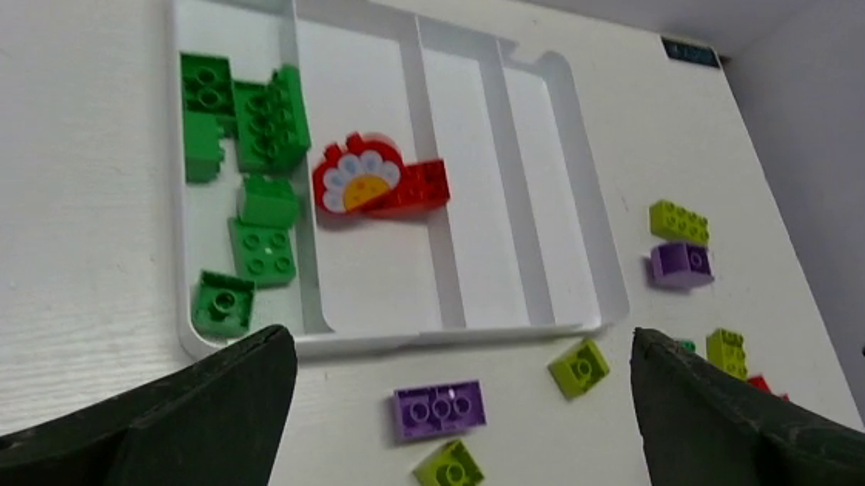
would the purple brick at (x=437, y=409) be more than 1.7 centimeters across Yes.
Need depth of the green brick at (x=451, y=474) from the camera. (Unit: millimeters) Roughly 402 millimeters.
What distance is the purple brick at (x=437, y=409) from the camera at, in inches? Roughly 16.2 inches.
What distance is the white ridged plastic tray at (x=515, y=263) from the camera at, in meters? Roughly 0.499 meters.
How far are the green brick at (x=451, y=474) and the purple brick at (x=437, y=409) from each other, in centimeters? Roughly 4.3 centimeters.
